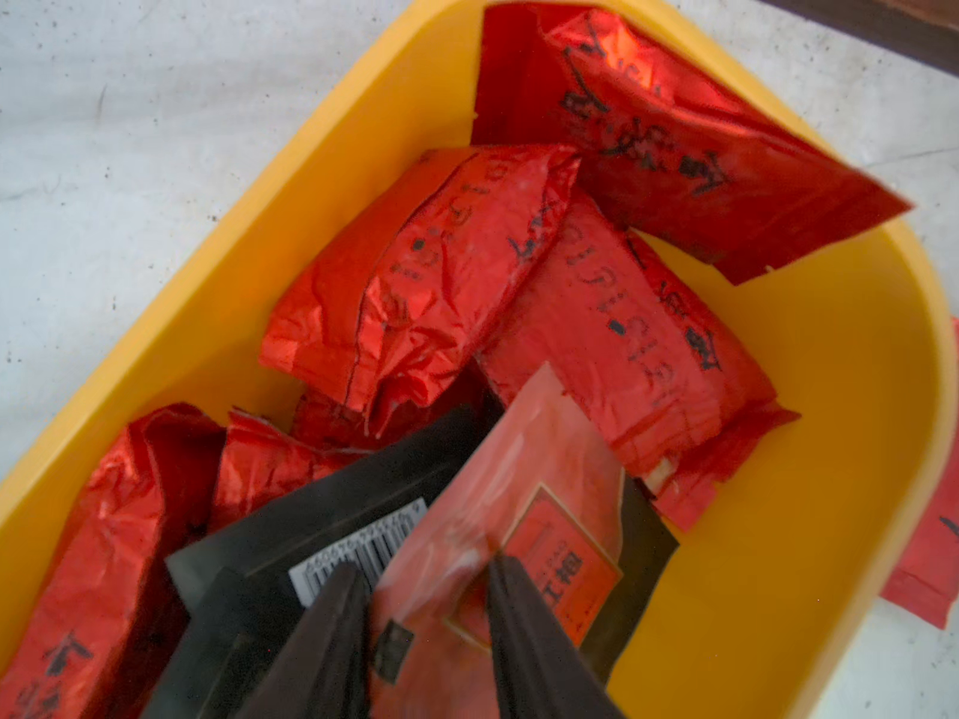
**Question:** The red sachet at (696, 173): how long (cm)? No need to be exact. Answer in a sentence.
**Answer:** It comes to about 10 cm.

**Question:** Depth to the red sachet at (696, 173), please. [cm] No need to be exact. Answer in a sentence.
**Answer:** It's 11 cm away.

**Question:** At what distance from the camera does the yellow storage box at (780, 567) appear (cm)? No need to be exact. Tell me briefly.
**Answer:** About 10 cm.

